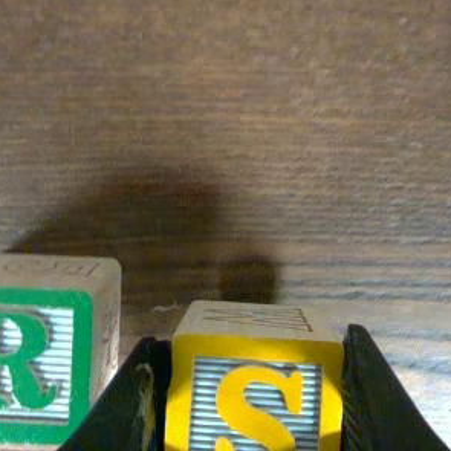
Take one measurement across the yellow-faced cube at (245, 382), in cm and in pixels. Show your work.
Real span ≈ 2.8 cm
Endpoints: (171, 381), (339, 385)
Apparent span = √((339 − 171)² + (385 − 381)²) = 168 px
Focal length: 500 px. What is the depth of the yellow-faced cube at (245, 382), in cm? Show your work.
Depth = focal length × real span / apparent span = 500 × 2.8 / 168 = 8.3 cm
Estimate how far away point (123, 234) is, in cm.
12.2
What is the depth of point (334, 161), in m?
0.125
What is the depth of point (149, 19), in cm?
12.1
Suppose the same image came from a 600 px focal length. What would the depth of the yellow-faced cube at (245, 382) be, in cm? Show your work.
Depth = focal length × real span / apparent span = 600 × 2.8 / 168 = 10.0 cm
